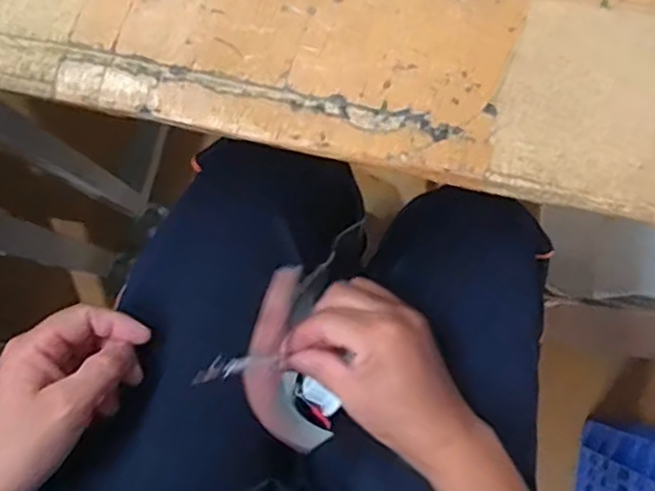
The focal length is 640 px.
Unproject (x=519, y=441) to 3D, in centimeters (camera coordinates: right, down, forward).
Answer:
(12.9, 12.9, 42.8)

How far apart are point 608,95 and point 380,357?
18.0cm

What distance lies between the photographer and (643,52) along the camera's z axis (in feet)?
0.96

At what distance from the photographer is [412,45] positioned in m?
0.30

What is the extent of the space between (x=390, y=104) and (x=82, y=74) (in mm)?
143

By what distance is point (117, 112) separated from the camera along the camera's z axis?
1.001ft

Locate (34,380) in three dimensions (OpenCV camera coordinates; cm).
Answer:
(-15.0, 6.9, 34.7)

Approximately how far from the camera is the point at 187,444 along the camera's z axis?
408 millimetres

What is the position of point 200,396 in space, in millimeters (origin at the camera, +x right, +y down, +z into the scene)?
(-77, 92, 408)

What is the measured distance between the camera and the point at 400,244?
1.567 ft

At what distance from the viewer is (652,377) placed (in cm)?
98.7

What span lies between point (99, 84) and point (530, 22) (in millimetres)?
206

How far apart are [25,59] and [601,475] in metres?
0.90

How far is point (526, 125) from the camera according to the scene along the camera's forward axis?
29.4 cm

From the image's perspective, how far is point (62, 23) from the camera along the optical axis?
30.7 centimetres

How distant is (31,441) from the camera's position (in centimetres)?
34.0

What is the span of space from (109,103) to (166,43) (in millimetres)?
38

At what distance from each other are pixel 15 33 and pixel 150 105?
74 mm
